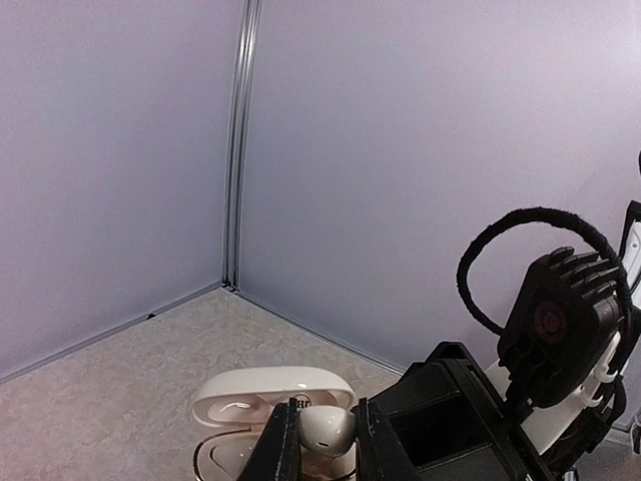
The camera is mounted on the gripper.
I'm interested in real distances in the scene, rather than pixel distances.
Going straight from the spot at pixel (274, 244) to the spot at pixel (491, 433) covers 73.6 cm.
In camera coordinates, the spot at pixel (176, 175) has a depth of 69.7 cm.
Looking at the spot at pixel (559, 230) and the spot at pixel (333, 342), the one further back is the spot at pixel (333, 342).
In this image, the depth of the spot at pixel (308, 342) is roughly 69.6 cm.
